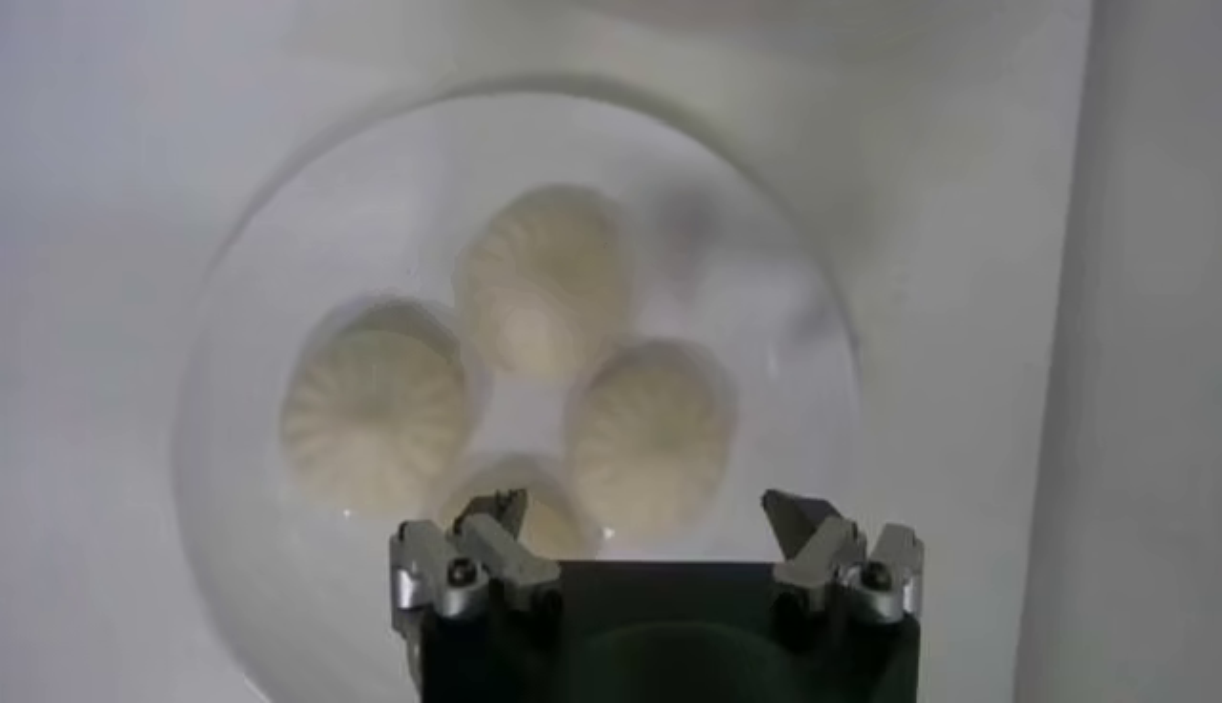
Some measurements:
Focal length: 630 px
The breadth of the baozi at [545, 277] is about 84 mm.
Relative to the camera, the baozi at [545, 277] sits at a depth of 296 mm.
